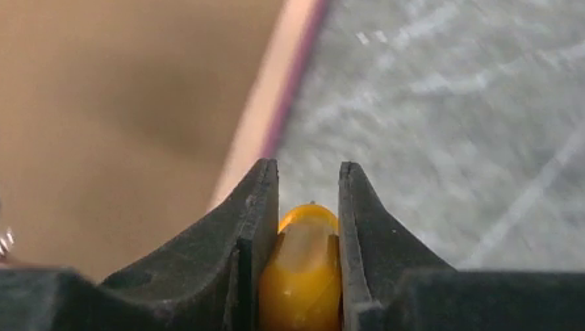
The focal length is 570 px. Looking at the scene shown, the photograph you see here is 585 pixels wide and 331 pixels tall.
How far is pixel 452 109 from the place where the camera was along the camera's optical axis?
30.5cm

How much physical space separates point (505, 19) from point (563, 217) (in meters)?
0.112

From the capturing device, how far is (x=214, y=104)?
1.066ft

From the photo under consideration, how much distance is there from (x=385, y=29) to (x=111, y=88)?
16.4 centimetres

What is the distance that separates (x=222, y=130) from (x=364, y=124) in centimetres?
7.9

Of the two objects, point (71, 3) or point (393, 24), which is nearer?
point (393, 24)

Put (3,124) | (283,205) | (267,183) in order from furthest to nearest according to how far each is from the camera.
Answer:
1. (3,124)
2. (283,205)
3. (267,183)

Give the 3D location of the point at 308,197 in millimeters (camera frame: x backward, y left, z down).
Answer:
(-315, -9, 17)

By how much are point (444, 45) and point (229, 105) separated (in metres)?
0.126

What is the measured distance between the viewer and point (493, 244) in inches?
11.49

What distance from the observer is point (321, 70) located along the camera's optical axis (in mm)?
324

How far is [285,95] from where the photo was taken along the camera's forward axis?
1.040ft

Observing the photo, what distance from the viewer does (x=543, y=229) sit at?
287 mm

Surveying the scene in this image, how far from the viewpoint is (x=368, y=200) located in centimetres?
11.4

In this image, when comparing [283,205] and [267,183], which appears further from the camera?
[283,205]

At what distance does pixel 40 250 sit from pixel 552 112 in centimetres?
29.1

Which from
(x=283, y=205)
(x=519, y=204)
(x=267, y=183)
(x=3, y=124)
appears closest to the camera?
(x=267, y=183)

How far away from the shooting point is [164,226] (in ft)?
1.048

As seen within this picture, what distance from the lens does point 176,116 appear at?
1.078 ft

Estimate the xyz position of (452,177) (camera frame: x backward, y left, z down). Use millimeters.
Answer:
(-301, -86, 6)

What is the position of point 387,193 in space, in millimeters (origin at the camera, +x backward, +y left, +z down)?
(-307, -51, 15)

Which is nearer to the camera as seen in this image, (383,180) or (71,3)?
(383,180)

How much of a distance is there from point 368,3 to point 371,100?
5.9 centimetres
